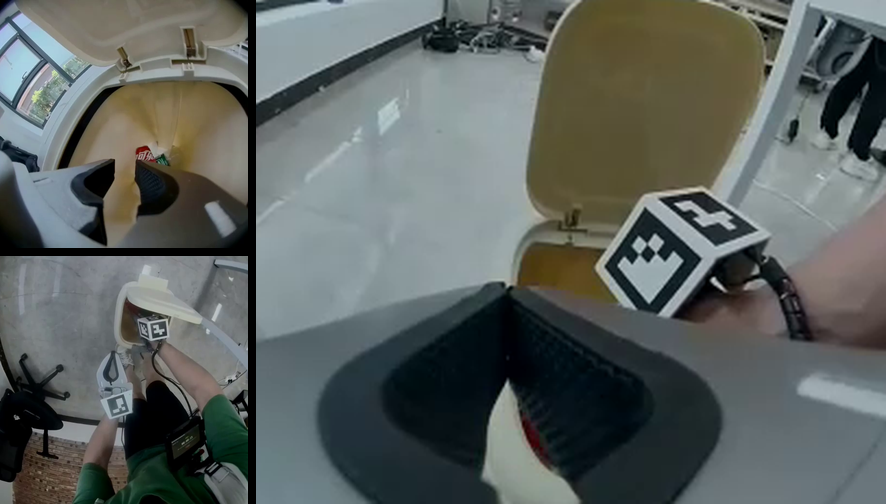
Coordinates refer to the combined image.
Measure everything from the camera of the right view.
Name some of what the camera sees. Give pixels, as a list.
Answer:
- pale cup [529,461]

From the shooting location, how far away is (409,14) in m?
1.75

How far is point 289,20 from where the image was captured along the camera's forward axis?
770mm

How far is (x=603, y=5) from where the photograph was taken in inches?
6.84

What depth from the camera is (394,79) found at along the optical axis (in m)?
1.39

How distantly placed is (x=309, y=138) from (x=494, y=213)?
30.47 inches

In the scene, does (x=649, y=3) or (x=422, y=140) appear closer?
(x=649, y=3)

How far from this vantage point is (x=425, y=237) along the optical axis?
80.7cm

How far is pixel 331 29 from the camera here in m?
1.03

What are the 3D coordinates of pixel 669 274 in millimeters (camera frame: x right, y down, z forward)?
(55, 14, 195)

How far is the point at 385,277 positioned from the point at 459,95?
1.11m

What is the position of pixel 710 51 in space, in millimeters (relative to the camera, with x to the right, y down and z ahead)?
(112, -139, 211)

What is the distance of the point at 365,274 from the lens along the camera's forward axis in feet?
2.25

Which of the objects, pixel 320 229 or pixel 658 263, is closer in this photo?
pixel 658 263

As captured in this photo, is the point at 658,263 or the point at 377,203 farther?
the point at 377,203

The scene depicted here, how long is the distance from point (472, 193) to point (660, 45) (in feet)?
2.77

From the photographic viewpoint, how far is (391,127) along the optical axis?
1.10m

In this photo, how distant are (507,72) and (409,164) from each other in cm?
113.9
